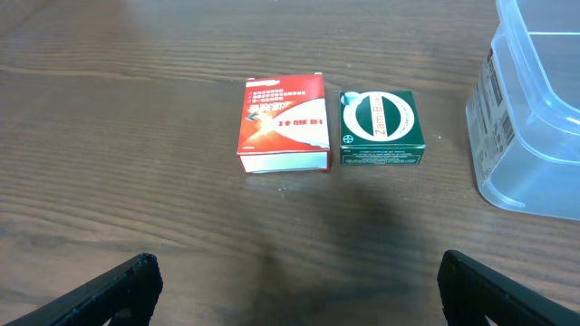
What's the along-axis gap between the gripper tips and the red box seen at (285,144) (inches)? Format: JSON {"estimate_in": 5.5}
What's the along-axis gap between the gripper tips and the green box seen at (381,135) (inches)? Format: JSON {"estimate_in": 5.6}
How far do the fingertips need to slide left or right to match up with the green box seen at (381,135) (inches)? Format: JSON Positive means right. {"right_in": 2.7}
